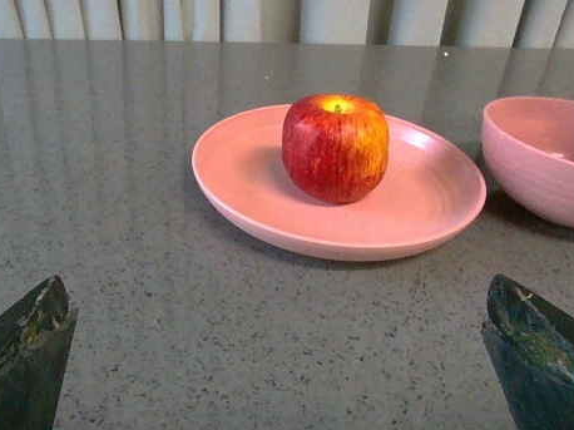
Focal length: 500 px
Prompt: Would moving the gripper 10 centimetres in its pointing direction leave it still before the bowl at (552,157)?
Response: Yes.

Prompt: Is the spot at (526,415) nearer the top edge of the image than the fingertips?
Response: No.

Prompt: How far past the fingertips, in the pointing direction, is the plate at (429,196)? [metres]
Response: 0.218 metres more.

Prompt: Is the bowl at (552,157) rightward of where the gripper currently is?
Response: Yes.

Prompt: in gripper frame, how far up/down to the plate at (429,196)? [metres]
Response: Move the gripper 0.116 metres down.

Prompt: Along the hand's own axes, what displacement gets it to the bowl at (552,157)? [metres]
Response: Move the gripper 0.183 metres right, 0.065 metres down and 0.179 metres forward.

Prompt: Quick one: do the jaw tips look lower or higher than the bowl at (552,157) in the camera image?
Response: In the camera image, the jaw tips appear lower than the bowl at (552,157).

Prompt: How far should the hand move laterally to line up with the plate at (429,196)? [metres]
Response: That's 0.135 metres right.

